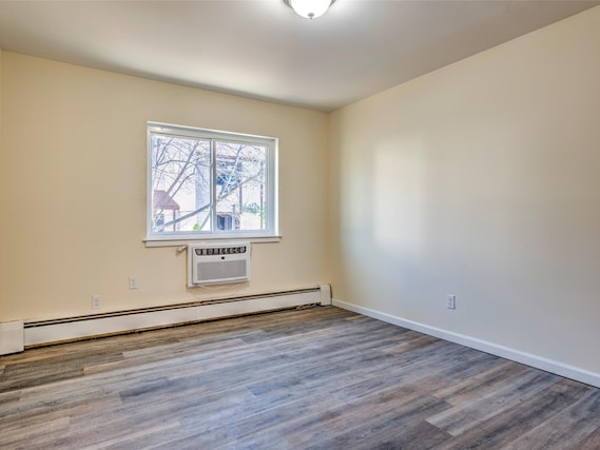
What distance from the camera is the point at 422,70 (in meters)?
3.30

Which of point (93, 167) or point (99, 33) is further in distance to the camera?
point (93, 167)

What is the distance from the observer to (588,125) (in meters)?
2.40

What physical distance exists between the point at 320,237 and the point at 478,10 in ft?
9.32

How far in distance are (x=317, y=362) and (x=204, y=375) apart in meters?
0.82

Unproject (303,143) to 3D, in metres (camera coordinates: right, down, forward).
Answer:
(0.04, -0.98, 4.45)

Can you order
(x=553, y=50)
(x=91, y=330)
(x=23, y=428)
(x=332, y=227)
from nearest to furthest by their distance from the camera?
(x=23, y=428), (x=553, y=50), (x=91, y=330), (x=332, y=227)

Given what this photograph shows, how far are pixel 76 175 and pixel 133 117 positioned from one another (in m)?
0.73

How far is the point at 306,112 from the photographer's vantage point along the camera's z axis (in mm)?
4459

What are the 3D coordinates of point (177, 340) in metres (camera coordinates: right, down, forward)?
(-1.05, 0.99, 3.13)

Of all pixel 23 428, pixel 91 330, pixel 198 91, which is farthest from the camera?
pixel 198 91

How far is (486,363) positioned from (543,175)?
4.55 ft

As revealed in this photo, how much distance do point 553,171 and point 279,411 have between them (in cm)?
235

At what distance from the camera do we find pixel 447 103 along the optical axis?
3226mm

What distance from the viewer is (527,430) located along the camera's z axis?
187 centimetres

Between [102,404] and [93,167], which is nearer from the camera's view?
[102,404]

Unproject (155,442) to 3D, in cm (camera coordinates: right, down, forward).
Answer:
(-67, 101, 170)

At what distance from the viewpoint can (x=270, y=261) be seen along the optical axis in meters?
4.21

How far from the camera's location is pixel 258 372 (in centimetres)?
251

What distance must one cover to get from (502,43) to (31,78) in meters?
3.68

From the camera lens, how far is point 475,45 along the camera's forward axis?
2.83 metres

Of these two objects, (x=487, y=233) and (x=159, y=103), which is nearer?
(x=487, y=233)

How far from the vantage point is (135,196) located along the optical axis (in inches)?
133
